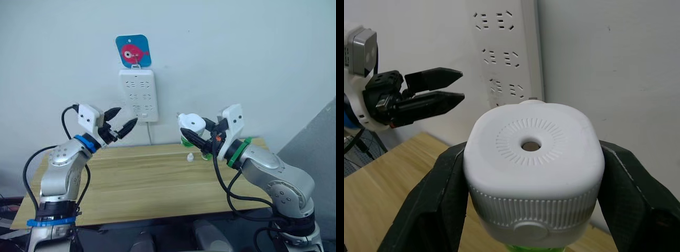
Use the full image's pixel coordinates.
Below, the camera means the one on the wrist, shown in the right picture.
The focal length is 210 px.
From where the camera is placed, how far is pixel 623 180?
6.8 centimetres

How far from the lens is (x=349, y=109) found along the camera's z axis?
0.222 m

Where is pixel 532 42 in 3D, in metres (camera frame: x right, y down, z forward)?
(0.025, -0.100, 0.249)

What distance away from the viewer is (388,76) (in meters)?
0.240

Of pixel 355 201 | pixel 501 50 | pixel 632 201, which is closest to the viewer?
pixel 632 201

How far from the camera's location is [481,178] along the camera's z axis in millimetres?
71

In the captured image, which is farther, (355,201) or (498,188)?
(355,201)

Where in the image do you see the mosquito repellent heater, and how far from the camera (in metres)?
(533, 167), 0.073 metres

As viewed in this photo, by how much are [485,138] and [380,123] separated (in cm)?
20.3

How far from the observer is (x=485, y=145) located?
3.27 inches

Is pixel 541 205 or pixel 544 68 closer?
pixel 541 205

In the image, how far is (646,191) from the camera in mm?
60

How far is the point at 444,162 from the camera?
3.00 inches

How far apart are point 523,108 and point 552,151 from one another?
0.104 ft

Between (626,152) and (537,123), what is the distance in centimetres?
3.8

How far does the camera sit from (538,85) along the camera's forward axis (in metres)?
0.278

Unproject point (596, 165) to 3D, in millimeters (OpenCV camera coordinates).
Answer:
(30, 14, 72)

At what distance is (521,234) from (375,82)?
9.21 inches
